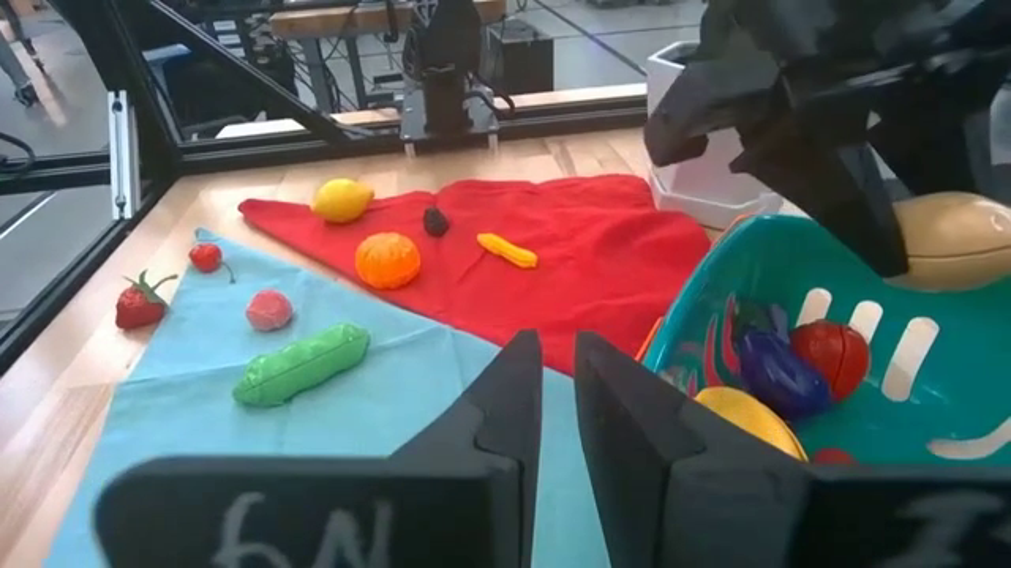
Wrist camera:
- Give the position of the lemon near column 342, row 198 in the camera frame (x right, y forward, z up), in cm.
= (-15.8, 50.1, 8.1)
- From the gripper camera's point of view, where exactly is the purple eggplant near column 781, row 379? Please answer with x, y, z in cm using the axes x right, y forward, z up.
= (15.4, 28.3, -5.5)
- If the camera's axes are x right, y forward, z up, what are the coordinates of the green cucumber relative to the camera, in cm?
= (-13.8, 32.6, -5.8)
